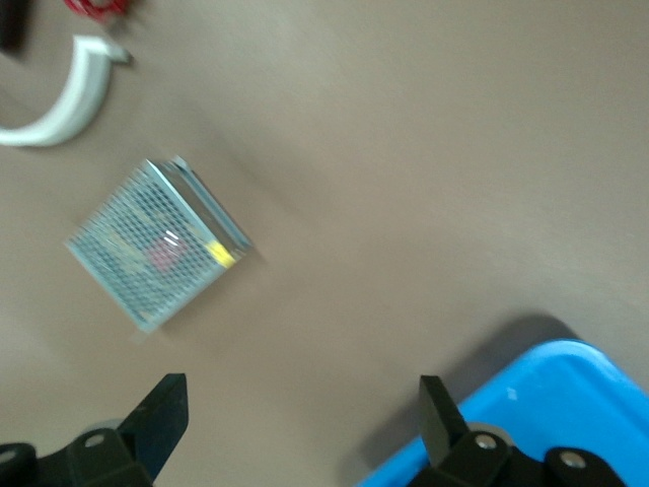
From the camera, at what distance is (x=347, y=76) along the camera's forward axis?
0.303 m

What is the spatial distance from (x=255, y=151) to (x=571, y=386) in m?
0.330

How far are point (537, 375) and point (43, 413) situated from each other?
496 mm

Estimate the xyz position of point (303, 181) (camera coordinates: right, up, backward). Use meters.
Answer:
(-0.020, 0.055, -0.325)

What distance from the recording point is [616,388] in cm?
30.2

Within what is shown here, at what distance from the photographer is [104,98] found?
0.335 meters

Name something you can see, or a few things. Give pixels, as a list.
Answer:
- mesh-covered metal box (157, 244)

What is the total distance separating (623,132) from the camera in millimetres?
285

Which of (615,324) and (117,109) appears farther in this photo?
(117,109)

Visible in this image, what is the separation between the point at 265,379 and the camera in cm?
37.1

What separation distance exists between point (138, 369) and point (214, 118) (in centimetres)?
25.6

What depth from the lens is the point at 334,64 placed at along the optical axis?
0.303 meters

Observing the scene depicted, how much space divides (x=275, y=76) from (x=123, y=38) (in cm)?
13.3

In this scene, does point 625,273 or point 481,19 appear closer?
point 481,19

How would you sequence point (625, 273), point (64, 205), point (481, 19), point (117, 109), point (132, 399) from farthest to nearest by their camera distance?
1. point (132, 399)
2. point (64, 205)
3. point (117, 109)
4. point (625, 273)
5. point (481, 19)

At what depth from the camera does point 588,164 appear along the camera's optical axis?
292 millimetres

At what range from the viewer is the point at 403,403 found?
0.356m

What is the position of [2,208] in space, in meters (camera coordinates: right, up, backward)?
(-0.311, 0.038, -0.372)
